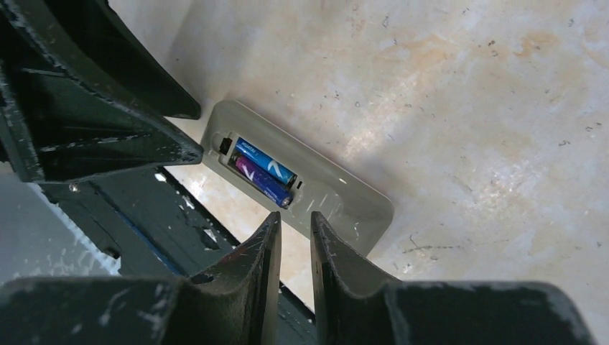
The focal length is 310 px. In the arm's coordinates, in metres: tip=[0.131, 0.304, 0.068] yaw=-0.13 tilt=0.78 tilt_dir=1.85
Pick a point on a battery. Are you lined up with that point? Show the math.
Battery: at (265, 162)
Spot straight below the gripper: (320, 199)
Gap right in the image ≈ -0.035 m
Gap up in the image ≈ 0.021 m
Image right, in the arm's axes = (cos(yaw), sin(yaw)) = (cos(-0.13), sin(-0.13)) = (0.992, -0.130)
Image up, in the arm's axes = (-sin(yaw), cos(yaw)) = (0.130, 0.992)
Move = gap right × image right + gap up × image up = -0.035 × (0.992, -0.130) + 0.021 × (0.130, 0.992) = (-0.032, 0.025) m
New position = tip + move = (0.131, 0.304) + (-0.032, 0.025) = (0.099, 0.329) m
Distance to move = √((-0.032)² + 0.025²) = 0.041 m
Lined up (within 0.02 m)? 0.041 ≥ 0.02, so no
